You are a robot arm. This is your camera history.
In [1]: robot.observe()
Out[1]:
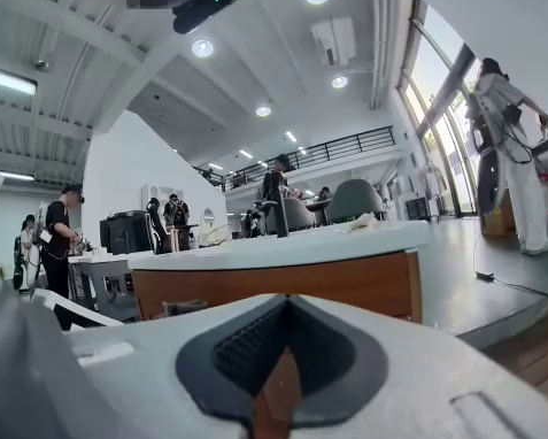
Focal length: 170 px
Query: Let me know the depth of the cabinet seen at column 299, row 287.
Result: 0.21 m.
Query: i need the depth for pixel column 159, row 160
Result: 3.70 m.
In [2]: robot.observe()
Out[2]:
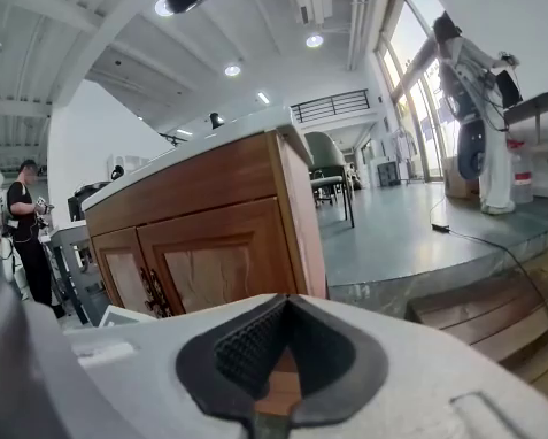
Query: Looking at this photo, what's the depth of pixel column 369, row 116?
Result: 4.86 m.
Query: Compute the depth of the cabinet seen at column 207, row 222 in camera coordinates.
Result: 0.23 m.
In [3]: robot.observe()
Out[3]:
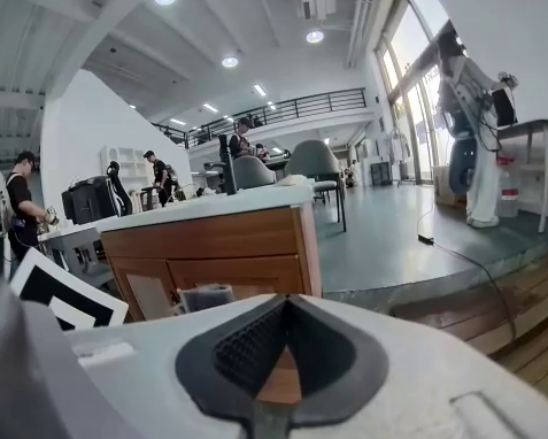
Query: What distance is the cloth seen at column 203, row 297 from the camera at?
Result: 0.17 m.
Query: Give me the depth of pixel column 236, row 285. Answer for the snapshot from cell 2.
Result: 0.24 m.
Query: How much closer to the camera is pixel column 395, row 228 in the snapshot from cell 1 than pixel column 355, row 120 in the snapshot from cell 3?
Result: 4.89 m.
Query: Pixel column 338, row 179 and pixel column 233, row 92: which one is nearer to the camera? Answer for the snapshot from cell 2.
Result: Pixel column 338, row 179.
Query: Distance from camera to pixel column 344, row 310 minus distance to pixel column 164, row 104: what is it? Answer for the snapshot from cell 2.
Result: -4.94 m.
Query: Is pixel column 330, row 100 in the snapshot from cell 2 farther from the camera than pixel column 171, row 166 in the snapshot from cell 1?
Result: Yes.
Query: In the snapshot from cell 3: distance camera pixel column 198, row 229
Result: 0.30 m.
